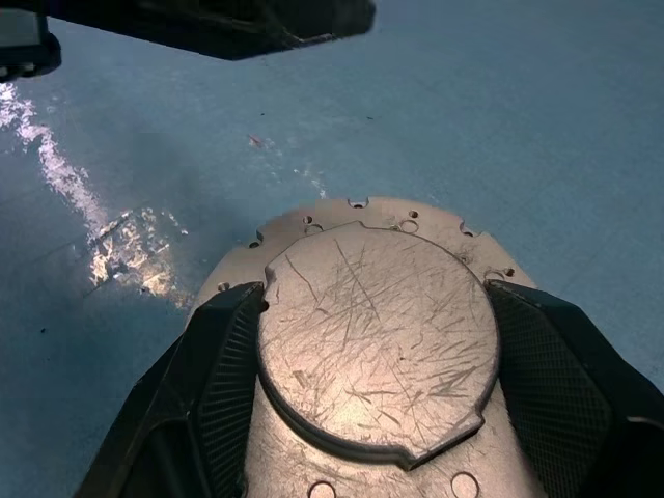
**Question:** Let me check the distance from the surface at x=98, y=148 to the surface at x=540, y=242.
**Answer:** 23.2 cm

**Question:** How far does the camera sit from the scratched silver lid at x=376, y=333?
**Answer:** 9.1 cm

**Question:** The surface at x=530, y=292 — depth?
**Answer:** 9.1 cm

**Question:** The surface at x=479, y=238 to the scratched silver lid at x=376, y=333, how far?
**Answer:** 4.6 cm

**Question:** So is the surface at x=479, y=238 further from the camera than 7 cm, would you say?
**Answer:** Yes

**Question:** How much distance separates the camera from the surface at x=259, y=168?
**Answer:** 21.2 cm

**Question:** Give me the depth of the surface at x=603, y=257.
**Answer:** 18.8 cm

